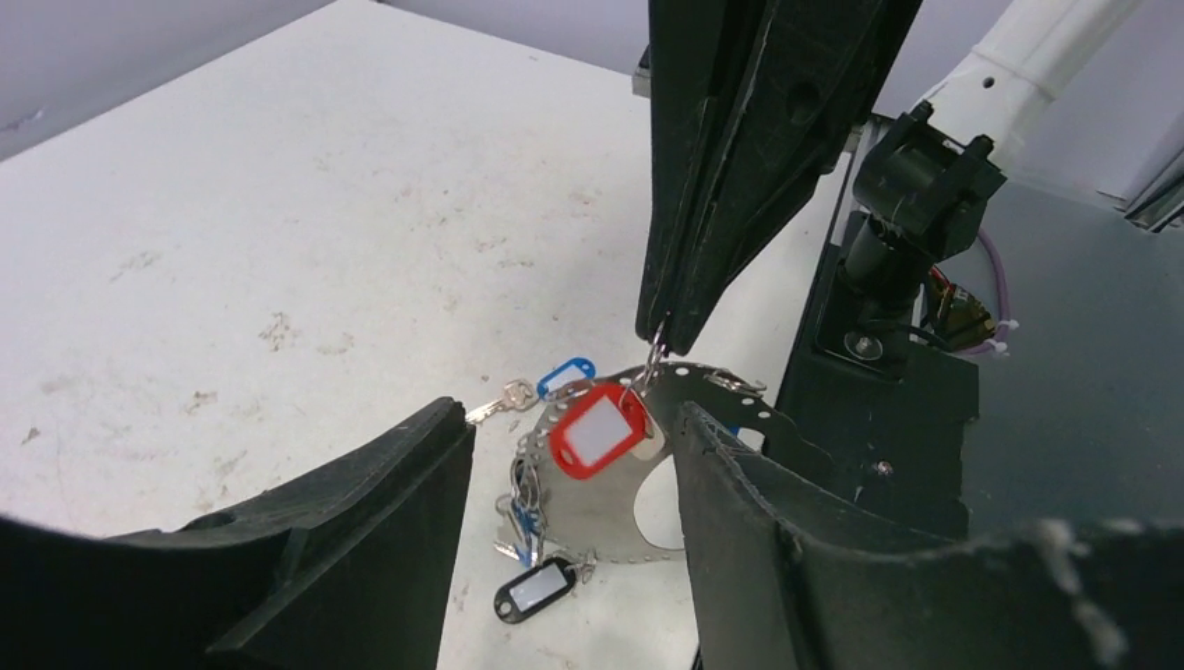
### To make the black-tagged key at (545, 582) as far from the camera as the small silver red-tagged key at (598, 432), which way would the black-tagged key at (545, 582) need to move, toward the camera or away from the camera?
Toward the camera.

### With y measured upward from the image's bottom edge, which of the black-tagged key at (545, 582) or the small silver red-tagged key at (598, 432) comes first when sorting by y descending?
The small silver red-tagged key.

